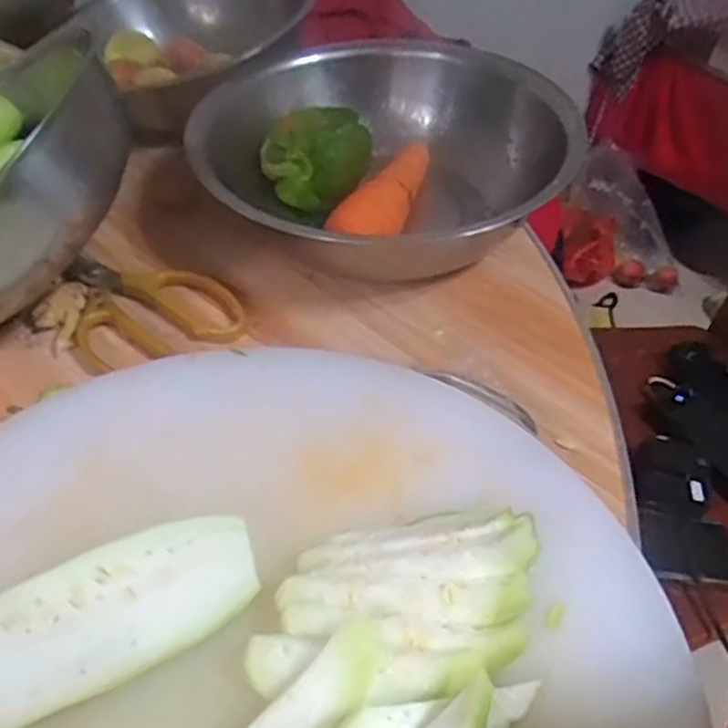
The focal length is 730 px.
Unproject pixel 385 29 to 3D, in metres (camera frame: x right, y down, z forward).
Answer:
(0.032, -0.497, 1.084)

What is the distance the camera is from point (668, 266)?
1632 mm

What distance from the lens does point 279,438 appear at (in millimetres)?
417

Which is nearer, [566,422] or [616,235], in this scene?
[566,422]

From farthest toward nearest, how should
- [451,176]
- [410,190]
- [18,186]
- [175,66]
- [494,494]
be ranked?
1. [175,66]
2. [451,176]
3. [410,190]
4. [18,186]
5. [494,494]

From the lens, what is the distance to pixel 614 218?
1.611 metres

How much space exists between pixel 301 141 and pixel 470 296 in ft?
0.640

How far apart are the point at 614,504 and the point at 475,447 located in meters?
0.088

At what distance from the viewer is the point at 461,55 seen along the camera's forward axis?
64.2cm

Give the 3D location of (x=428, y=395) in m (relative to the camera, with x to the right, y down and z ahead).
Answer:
(0.039, 0.019, 0.438)

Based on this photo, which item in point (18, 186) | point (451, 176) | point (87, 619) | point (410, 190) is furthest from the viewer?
point (451, 176)

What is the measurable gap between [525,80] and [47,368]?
1.455 ft

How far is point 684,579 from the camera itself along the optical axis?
714 mm

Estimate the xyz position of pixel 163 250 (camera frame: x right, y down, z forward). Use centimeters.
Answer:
(-16.5, -9.4, 60.2)

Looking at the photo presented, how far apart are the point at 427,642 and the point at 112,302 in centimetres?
35.3

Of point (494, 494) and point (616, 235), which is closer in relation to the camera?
point (494, 494)

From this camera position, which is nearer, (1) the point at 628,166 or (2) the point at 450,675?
(2) the point at 450,675

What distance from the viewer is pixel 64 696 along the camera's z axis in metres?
0.297

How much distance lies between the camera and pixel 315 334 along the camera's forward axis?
527 millimetres

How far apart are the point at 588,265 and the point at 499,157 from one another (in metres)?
1.012

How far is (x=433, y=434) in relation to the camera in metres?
0.416

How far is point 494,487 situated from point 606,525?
5.9 centimetres

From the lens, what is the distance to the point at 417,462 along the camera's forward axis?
15.86 inches
